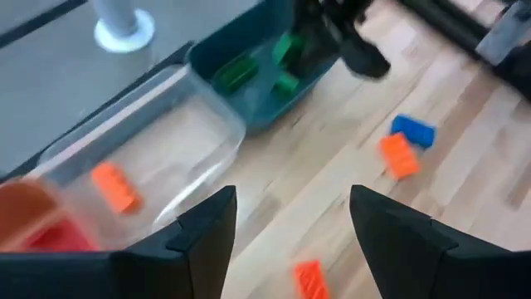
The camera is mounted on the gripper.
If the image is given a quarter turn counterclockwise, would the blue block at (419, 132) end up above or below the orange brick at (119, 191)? Above
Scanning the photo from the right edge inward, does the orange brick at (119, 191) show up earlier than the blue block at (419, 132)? No
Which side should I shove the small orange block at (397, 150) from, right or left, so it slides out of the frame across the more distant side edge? Right
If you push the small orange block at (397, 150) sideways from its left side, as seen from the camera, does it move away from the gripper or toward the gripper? Away from the gripper
